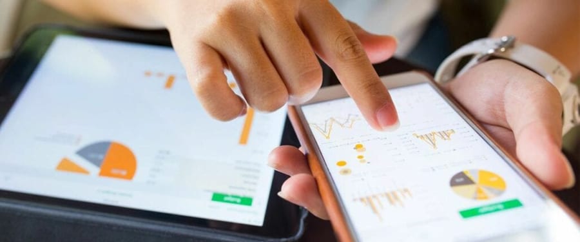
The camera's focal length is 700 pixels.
Guess how far the white watch strap seen at (524,60) is from the lens. Use m. Roughly is fine.
about 0.31 m

What is the distance between the camera and pixel (431,113)? Use m. Roughly is fine.
about 0.29 m

What's the z-distance of pixel (249,87) from the camera? Use m. Roughly is fine.
about 0.25 m

Is pixel (43,103) at less than 0.71 m from the camera?
yes

Measure the white watch strap seen at (524,60) to pixel (43,103), straight line. Use m. Roughly is fine.
about 0.22 m

